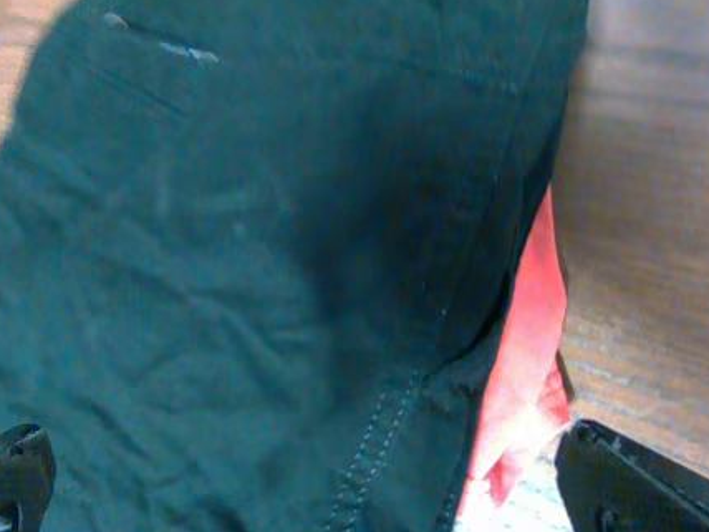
Query: For the log: distance between the surface at (534, 270) and the surface at (501, 85)?
Result: 7.5 centimetres
Query: Check whether the surface at (583, 486) lies at a greater depth than the surface at (143, 459).
Result: no
Query: Is the surface at (247, 73) or is the surface at (275, 506) the farther one from the camera?
Result: The surface at (247, 73) lies farther out.
Query: What is the Euclidean distance between the surface at (143, 459) and the surface at (247, 73)?
Result: Just about 14.9 centimetres.
Query: Need depth of the surface at (501, 85) from the camera.
Result: 17.8 centimetres from the camera.
Query: Does the surface at (678, 365) sit beyond the 10 centimetres mark from the camera?
Result: yes
Query: Please determine how far apart the surface at (678, 365) and the surface at (583, 486) are.
Result: Straight line: 14.4 centimetres.
Query: Find the depth of the surface at (534, 270).
Result: 21.6 centimetres or so.
